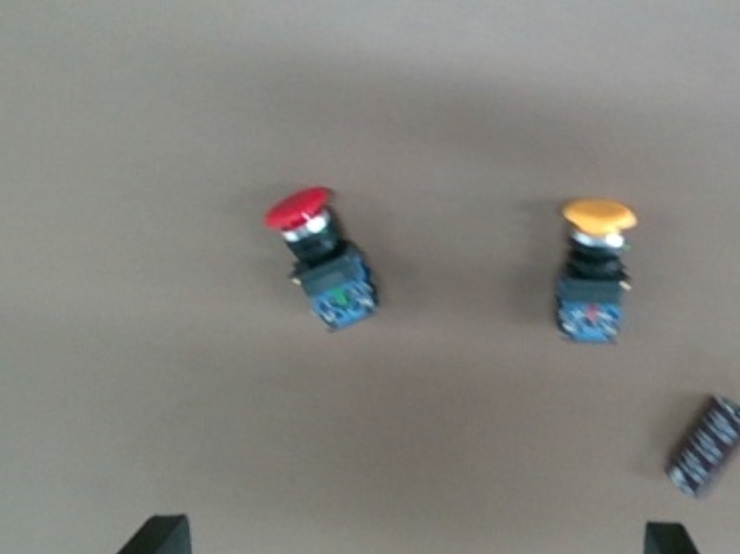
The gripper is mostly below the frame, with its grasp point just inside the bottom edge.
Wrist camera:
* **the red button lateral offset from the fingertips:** Left: 8.1 cm.
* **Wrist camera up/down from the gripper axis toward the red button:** Up.
